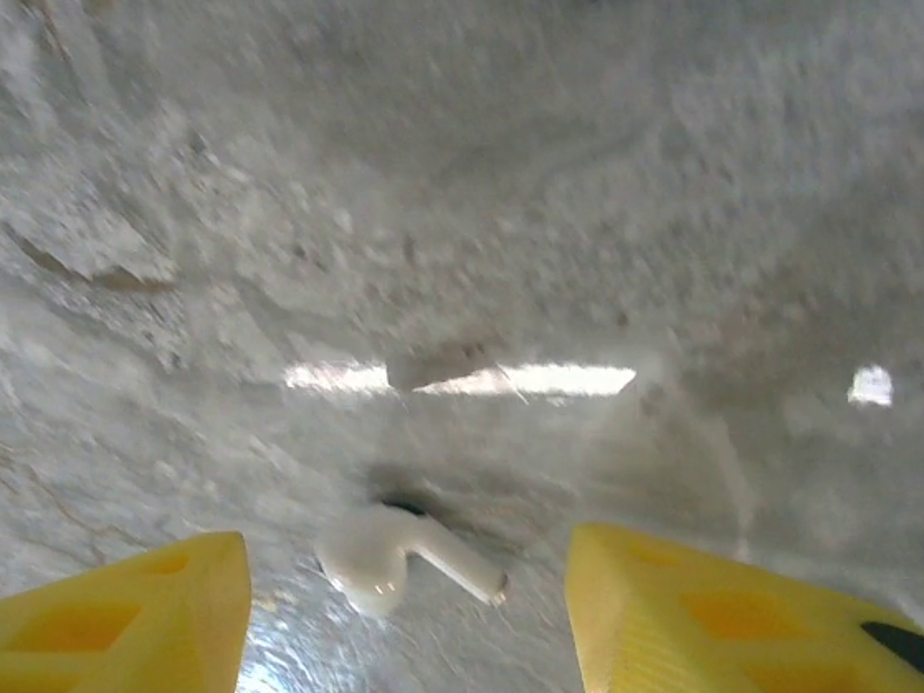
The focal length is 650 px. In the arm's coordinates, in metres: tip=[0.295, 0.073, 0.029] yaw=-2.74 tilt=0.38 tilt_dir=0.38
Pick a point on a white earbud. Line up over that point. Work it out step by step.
White earbud: at (402, 554)
Spot straight below the gripper: (450, 476)
Offset right in the image ≈ -0.007 m
Offset up in the image ≈ -0.013 m
Image right, in the arm's axes = (cos(yaw), sin(yaw)) = (cos(-2.74), sin(-2.74)) = (-0.920, -0.391)
Image up, in the arm's axes = (-sin(yaw), cos(yaw)) = (0.391, -0.920)
Move = offset right * image right + offset up * image up = -0.007 * (-0.920, -0.391) + (-0.013) * (0.391, -0.920) = (0.001, 0.015) m
New position = tip + move = (0.295, 0.073) + (0.001, 0.015) = (0.296, 0.088) m
Distance to move = sqrt(0.001^2 + 0.015^2) = 0.015 m
Lined up already (within 0.02 m)? 0.015 < 0.02, so yes
